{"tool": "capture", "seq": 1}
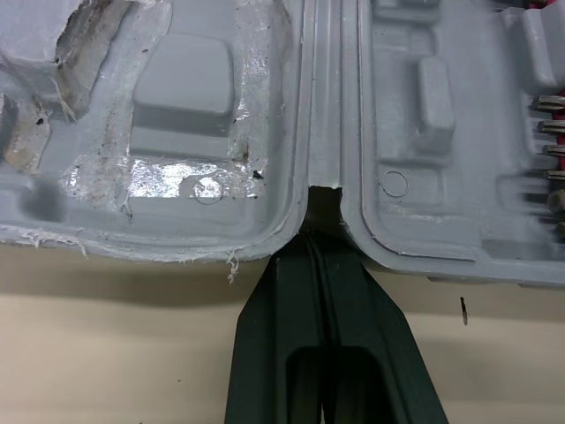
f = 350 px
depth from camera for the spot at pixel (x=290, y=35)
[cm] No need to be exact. Approximately 10 cm.
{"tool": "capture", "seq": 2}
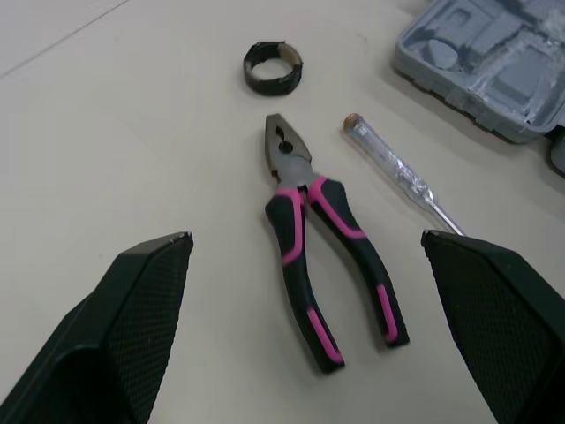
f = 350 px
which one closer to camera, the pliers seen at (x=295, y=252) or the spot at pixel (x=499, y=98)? Should be the pliers seen at (x=295, y=252).
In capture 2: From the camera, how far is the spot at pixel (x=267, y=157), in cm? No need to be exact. The camera is 22 cm from the spot at pixel (x=267, y=157).
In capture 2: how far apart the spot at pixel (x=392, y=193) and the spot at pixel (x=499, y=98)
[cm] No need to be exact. Roughly 11 cm.
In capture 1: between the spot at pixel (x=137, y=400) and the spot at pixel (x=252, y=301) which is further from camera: The spot at pixel (x=137, y=400) lies farther out.
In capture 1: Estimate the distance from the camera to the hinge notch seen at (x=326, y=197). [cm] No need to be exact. Its depth is about 8 cm.
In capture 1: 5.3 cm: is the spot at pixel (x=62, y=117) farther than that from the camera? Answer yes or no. yes
